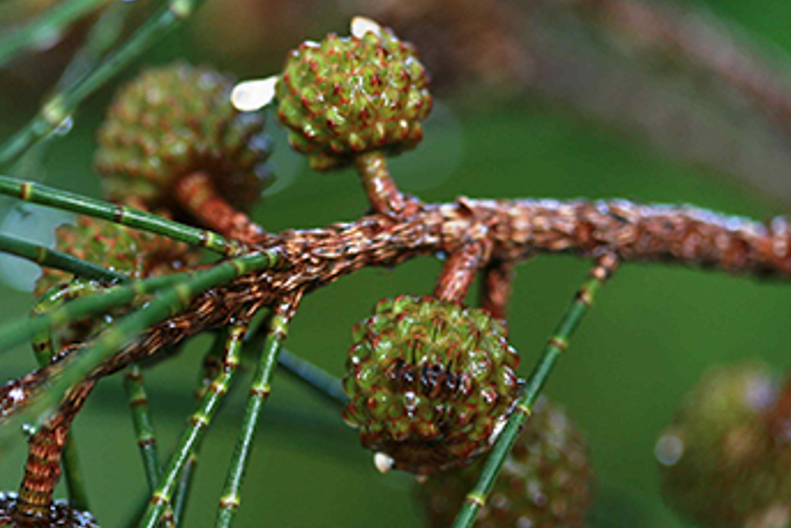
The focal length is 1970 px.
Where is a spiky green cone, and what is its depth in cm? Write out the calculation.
Position in the image: (430, 381)
Endpoints: (404, 469), (453, 305)
Size in pixels = sqrt((453 - 404)^2 + (469 - 305)^2) = 171 px
Physical size: about 1.2 cm
Depth = focal length * physical size / size in pixels = 1970 * 1.2 / 171 = 13.8 cm
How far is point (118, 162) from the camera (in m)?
0.15
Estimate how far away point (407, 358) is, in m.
0.14
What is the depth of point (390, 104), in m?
0.14
